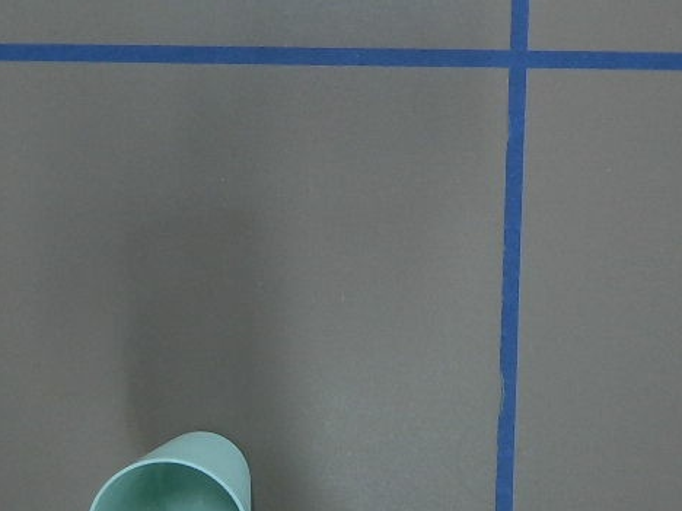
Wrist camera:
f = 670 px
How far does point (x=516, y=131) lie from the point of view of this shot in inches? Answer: around 15.4 inches
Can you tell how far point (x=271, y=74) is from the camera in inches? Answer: around 15.4 inches
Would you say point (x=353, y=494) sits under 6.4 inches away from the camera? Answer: no
